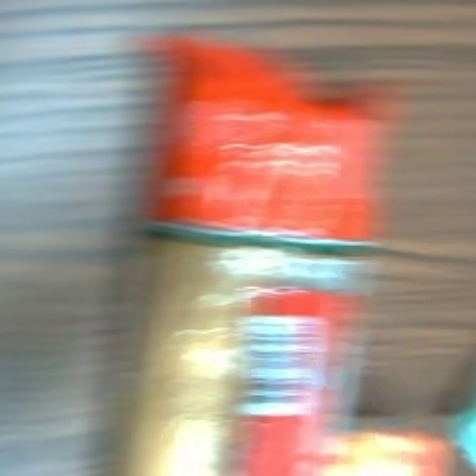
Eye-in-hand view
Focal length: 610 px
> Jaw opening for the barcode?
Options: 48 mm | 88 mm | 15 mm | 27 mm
27 mm
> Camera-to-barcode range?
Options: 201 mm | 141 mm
201 mm
